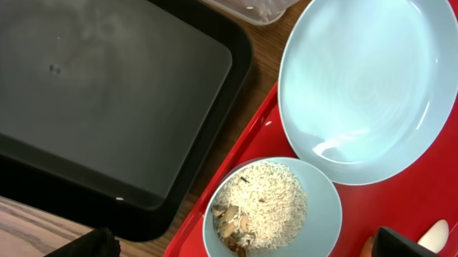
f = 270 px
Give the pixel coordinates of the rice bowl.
(x=318, y=243)
